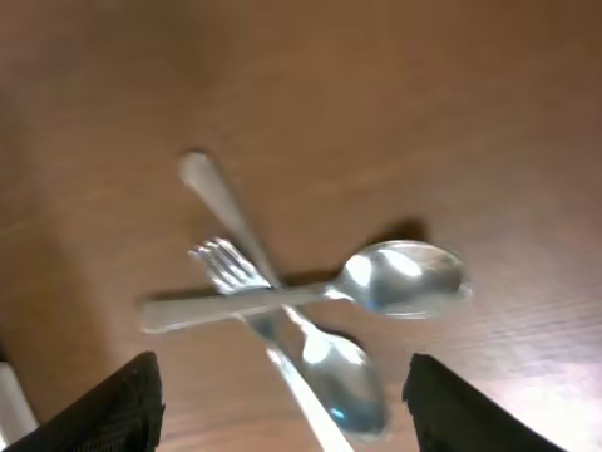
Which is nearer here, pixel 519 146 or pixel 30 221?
pixel 519 146

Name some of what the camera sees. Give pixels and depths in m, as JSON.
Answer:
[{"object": "top spoon", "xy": [405, 276], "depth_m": 0.230}]

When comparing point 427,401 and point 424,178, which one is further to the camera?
point 424,178

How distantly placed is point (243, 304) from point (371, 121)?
0.423ft

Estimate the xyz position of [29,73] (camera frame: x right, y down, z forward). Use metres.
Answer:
(-0.164, -0.092, 0.236)

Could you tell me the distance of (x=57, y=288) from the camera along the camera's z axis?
25.9cm

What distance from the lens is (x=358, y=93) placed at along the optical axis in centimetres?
21.7

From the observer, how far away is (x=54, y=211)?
0.249 metres

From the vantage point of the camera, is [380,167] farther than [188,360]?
No

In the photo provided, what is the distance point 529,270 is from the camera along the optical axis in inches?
8.82

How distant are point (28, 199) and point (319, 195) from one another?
0.185m

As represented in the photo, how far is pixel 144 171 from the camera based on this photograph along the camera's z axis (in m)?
0.238

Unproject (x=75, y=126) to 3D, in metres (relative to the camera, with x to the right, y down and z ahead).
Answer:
(-0.136, -0.060, 0.238)

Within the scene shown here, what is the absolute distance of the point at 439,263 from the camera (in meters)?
0.228

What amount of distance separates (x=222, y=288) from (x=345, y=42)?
15.5 centimetres

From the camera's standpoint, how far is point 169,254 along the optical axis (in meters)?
0.246

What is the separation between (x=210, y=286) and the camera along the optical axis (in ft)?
0.808

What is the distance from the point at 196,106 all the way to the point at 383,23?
10.9 centimetres
